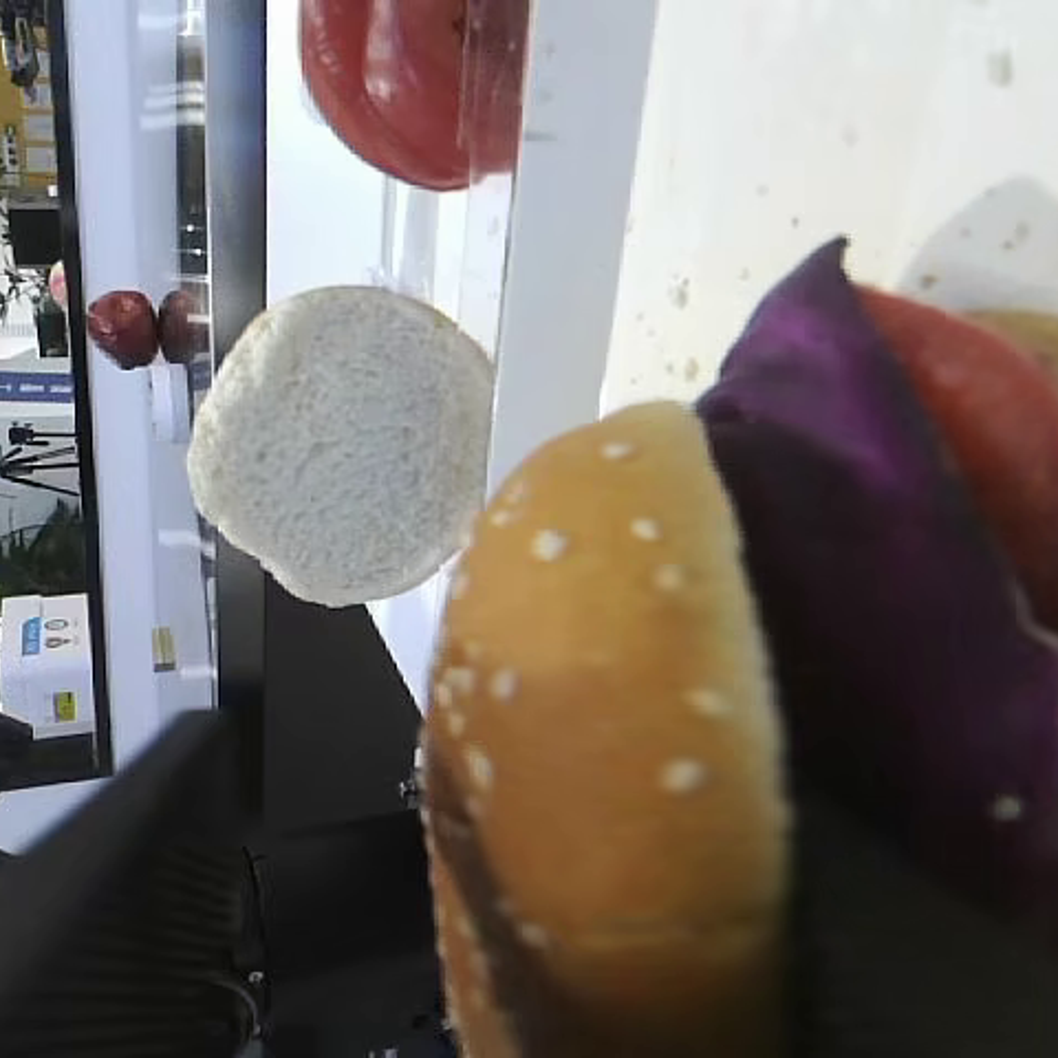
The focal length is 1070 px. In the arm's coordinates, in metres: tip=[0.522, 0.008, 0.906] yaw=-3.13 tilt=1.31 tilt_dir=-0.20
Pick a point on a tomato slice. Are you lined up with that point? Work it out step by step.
Tomato slice: at (992, 441)
Where the gripper would land if lowered straight down: (1044, 727)
Offset right in the picture ≈ 0.015 m, ignoring height (the point only appears left of the landing spot because of the viewpoint)
Offset up in the picture ≈ 0.040 m
Picture right, in the arm's axes = (cos(yaw), sin(yaw)) = (cos(-3.13), sin(-3.13)) = (-1.000, -0.012)
Picture up, in the arm's axes = (-sin(yaw), cos(yaw)) = (0.012, -1.000)
Move = offset right × picture right + offset up × picture up = 0.015 × (-1.000, -0.012) + 0.040 × (0.012, -1.000) = (-0.015, -0.040) m
Goal = tip + move = (0.522, 0.008) + (-0.015, -0.040) = (0.507, -0.032) m
Distance to move = √((-0.015)² + (-0.040)²) = 0.043 m
Lined up (within 0.02 m)? 0.043 ≥ 0.02, so no
